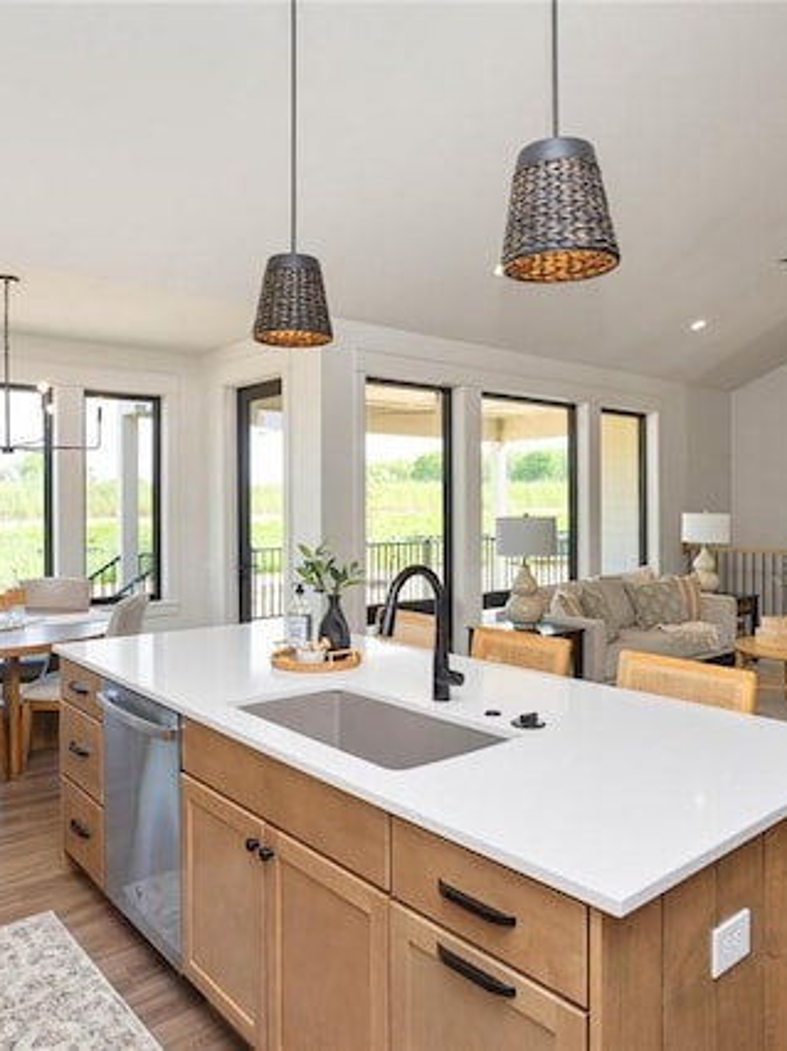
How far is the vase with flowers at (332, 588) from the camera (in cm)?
267.4
